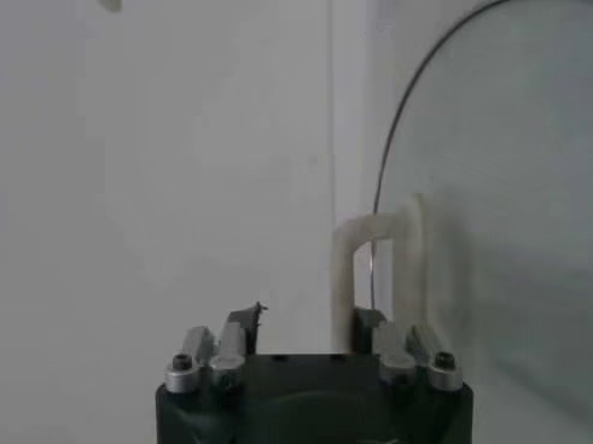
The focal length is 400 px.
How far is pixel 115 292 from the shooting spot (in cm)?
48.9

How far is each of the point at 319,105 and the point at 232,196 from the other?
0.551ft

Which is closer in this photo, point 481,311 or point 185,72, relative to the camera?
point 481,311

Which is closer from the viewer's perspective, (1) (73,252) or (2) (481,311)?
(2) (481,311)

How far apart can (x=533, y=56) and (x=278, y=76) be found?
411mm

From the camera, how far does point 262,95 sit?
526 mm

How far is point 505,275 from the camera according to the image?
17.5cm

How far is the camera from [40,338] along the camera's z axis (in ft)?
1.534

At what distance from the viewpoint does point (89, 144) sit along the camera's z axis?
1.575 ft

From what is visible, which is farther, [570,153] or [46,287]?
[46,287]

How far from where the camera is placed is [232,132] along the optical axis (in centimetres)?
52.1

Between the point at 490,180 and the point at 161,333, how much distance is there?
45.0 centimetres

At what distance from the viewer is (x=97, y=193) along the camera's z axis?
1.577ft

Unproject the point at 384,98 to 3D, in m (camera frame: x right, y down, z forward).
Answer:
(0.073, -0.102, 0.334)

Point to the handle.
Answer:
(377, 237)

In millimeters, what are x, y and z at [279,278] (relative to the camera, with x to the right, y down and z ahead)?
(-23, 76, 537)

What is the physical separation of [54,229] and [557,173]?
1.654 ft

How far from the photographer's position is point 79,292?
1.565 ft
